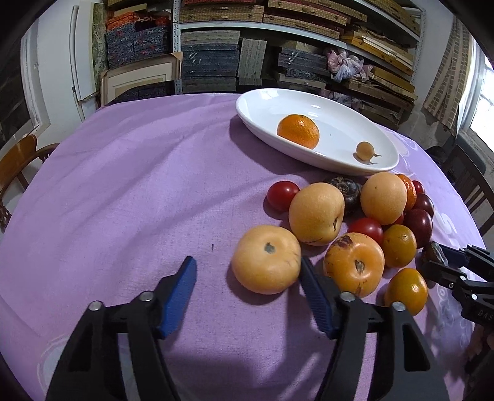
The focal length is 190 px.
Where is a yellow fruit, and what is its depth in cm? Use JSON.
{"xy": [316, 210], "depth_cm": 11.7}
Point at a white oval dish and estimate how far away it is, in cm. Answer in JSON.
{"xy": [261, 109], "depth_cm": 27.9}
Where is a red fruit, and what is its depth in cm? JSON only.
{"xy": [366, 226], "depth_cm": 12.7}
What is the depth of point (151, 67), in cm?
87.6
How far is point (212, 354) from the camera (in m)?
0.088
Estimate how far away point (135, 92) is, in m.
0.445
